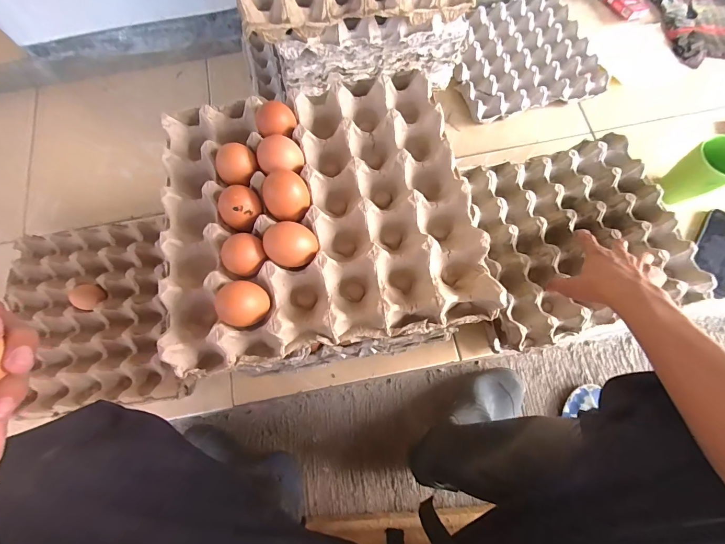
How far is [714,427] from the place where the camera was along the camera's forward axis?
0.283 metres

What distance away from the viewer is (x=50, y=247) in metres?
0.630

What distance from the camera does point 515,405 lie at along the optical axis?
651 mm

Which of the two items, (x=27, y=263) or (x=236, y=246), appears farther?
(x=27, y=263)

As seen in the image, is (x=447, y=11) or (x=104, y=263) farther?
(x=104, y=263)

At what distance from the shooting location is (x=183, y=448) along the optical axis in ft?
1.187

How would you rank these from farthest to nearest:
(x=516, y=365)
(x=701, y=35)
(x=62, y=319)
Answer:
(x=701, y=35) > (x=516, y=365) > (x=62, y=319)

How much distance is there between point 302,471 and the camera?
0.666 meters

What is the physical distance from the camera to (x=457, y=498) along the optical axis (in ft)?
2.136

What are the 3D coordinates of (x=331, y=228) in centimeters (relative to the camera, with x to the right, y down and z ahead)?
(-3.1, -4.3, 35.1)

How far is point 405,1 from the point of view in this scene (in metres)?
0.480

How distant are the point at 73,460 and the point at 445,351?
51.5 centimetres

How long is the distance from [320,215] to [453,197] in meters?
0.132

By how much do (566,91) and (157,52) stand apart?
0.933 meters

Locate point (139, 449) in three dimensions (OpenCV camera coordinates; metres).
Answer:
(-0.221, 0.176, 0.342)

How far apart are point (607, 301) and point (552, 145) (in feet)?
1.541

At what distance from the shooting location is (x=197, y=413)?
0.601 metres

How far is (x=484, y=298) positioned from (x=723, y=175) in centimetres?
60.3

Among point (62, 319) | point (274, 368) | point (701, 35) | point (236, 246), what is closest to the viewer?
point (236, 246)

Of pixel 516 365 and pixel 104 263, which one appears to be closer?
pixel 104 263

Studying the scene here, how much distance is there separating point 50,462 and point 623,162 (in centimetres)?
82.2

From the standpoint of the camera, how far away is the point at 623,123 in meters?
0.761

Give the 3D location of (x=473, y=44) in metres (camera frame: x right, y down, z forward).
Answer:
(0.247, -0.504, 0.778)
